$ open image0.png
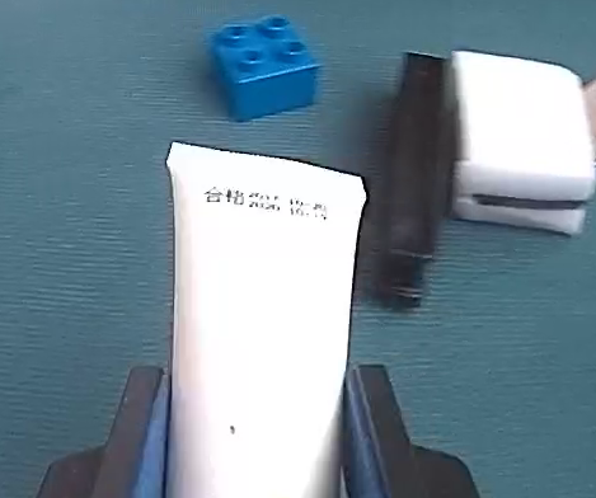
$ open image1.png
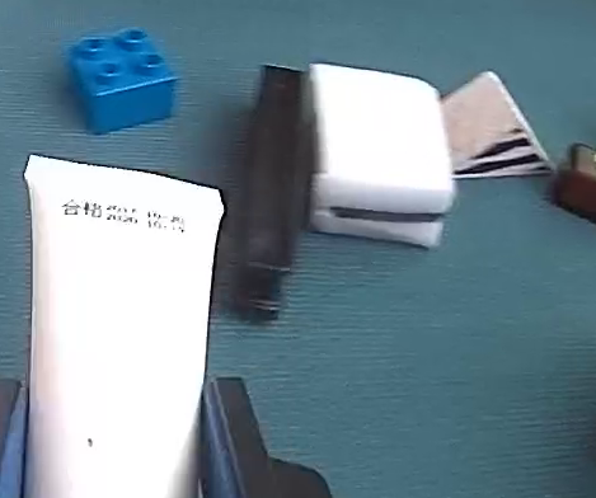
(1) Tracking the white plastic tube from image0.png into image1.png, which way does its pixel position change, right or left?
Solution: left
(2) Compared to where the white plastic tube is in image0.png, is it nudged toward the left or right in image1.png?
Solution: left
